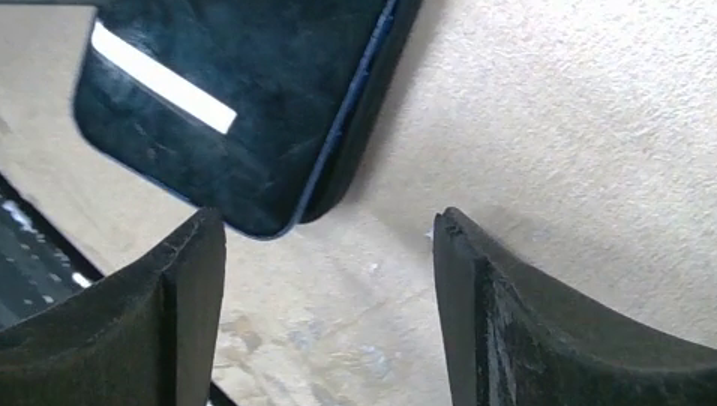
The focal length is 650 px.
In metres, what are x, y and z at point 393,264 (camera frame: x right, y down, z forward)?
(0.009, 0.016, 0.178)

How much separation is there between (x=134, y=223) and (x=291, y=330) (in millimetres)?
64

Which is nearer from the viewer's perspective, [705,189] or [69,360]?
[69,360]

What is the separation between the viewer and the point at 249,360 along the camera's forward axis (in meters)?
0.211

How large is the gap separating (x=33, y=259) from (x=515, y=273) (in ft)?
0.642

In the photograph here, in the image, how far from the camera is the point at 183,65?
0.165m

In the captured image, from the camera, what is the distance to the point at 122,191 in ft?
0.694

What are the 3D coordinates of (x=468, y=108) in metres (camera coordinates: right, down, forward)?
(0.026, -0.023, 0.155)

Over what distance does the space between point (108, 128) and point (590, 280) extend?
131 millimetres

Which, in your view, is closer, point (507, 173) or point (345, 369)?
point (507, 173)

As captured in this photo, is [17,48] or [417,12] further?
[17,48]

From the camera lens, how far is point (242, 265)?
20.0 centimetres

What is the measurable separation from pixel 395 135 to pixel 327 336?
6.6 cm

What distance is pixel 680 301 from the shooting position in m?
0.150

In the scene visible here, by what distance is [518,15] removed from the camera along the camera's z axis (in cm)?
14.4

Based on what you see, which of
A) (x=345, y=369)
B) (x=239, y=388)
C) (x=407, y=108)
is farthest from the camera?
(x=239, y=388)

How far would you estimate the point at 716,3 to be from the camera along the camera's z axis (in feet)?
0.419

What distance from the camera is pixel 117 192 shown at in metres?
0.213

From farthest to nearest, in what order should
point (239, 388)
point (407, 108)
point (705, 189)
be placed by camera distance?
point (239, 388) > point (407, 108) > point (705, 189)

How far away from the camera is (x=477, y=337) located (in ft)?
0.347

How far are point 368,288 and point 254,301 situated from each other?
4.0cm

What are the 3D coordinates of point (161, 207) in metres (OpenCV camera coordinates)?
(-0.063, 0.001, 0.206)

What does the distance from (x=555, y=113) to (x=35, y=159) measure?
177 mm
